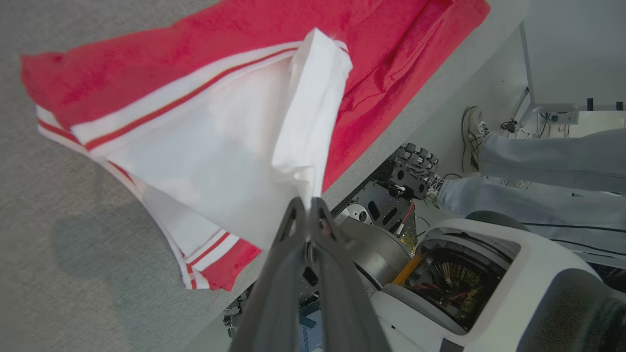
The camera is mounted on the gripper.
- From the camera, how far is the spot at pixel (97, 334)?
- 0.16 meters
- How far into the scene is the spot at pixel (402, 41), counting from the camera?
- 0.24 meters
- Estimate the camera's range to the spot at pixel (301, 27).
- 0.18 meters
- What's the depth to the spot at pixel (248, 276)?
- 0.22 meters
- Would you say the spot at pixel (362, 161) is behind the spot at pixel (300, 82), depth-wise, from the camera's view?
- yes
